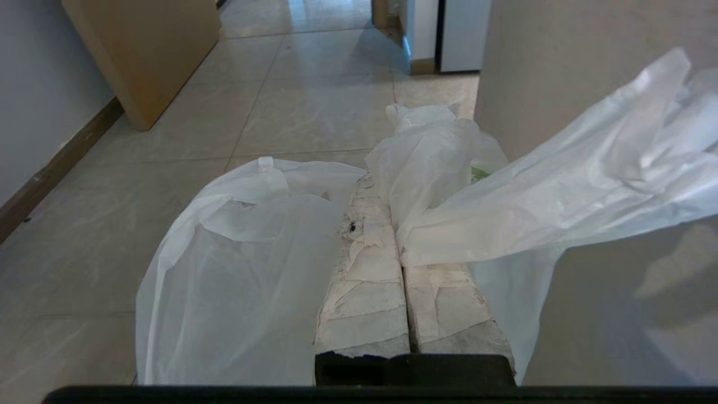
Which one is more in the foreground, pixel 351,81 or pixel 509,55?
pixel 509,55
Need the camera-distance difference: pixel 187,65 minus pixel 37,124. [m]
0.58 m
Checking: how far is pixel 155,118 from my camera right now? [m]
1.51 m
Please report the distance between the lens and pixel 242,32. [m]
2.24 m
